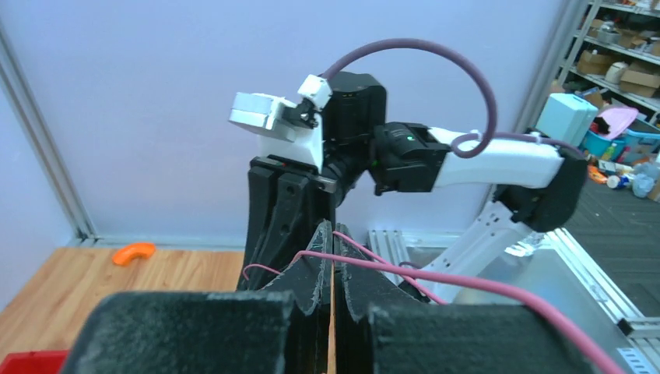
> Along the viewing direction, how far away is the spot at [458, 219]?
Its depth is about 90.8 cm.
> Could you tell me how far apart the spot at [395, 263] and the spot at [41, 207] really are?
Around 80.4 cm.
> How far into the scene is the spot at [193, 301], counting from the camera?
3.4 cm, roughly.
